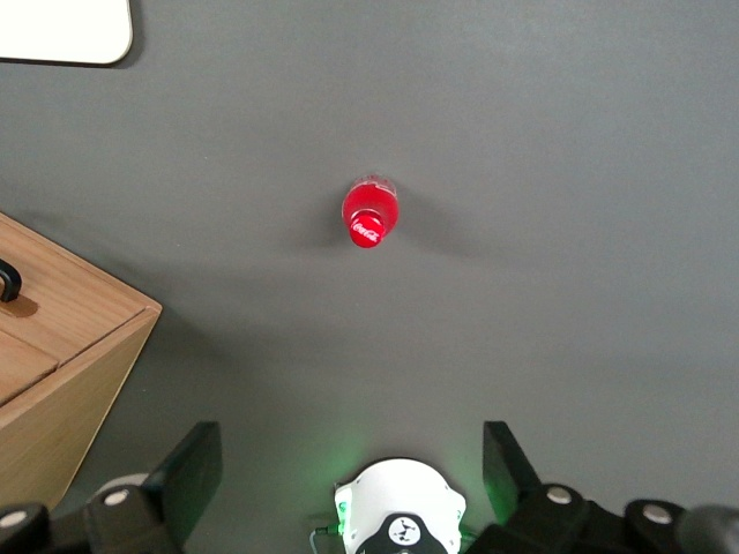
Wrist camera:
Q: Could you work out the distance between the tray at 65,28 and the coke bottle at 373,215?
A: 39.8 centimeters
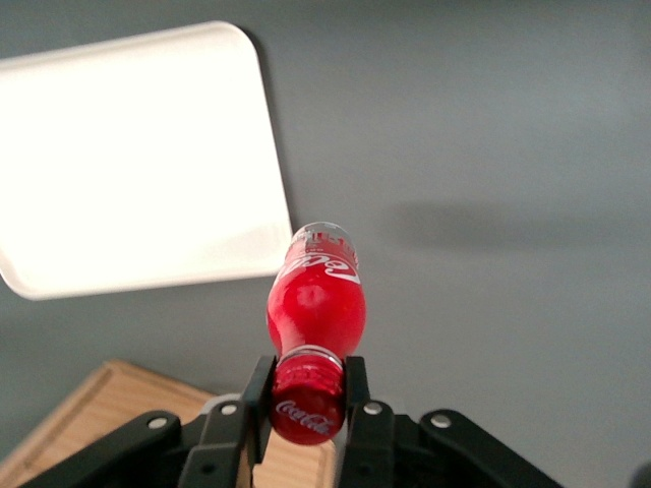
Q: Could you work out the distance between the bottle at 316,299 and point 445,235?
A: 31.0 centimeters
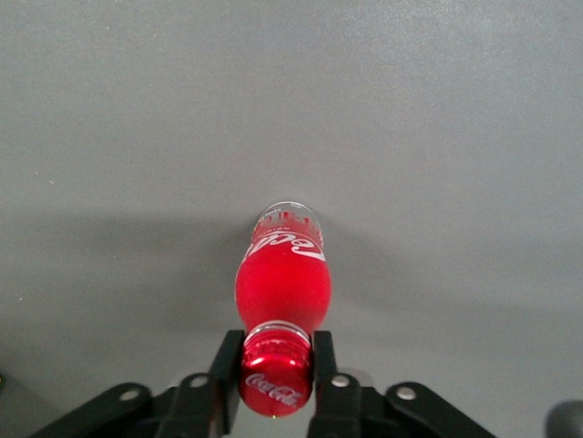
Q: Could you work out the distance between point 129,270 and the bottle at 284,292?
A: 20.4 centimeters
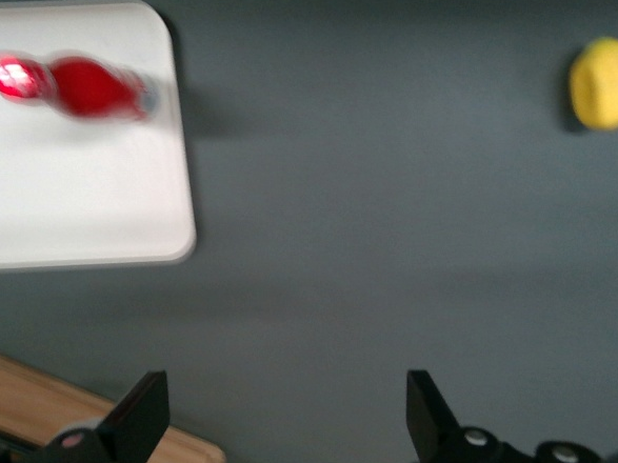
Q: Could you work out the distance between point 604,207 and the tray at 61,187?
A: 61.7 centimeters
